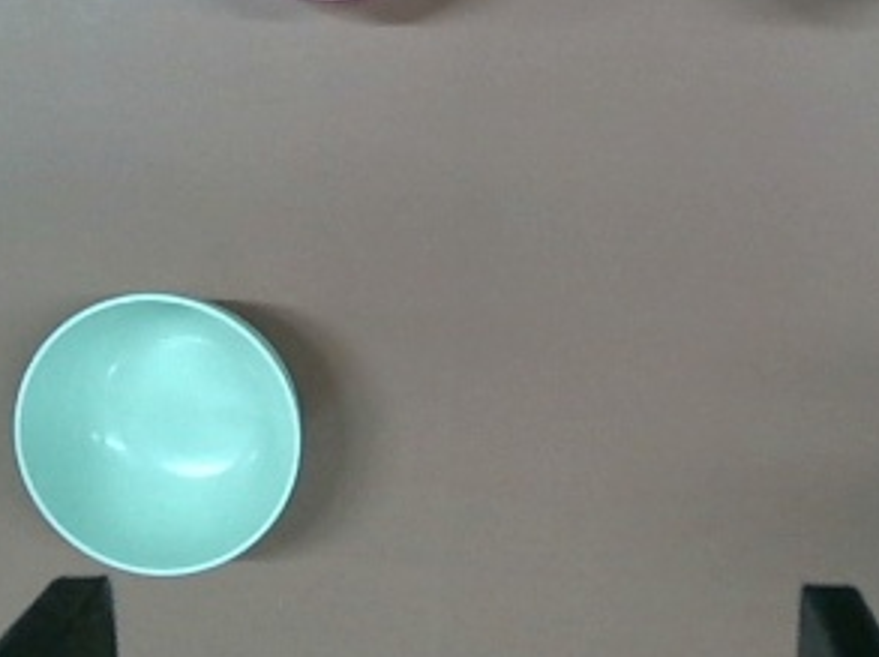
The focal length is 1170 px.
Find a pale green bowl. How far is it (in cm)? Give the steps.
Position in the image: (160, 439)
Edge pixels: (16, 435), (298, 435)
Size in pixels = 298 - 16 = 282 px
Real size ~ 13.1 cm
Depth = focal length * real size / size in pixels = 1170 * 13.1 / 282 = 54.4 cm
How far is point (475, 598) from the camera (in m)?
0.595
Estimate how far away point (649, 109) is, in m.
0.570
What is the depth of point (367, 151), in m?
0.576
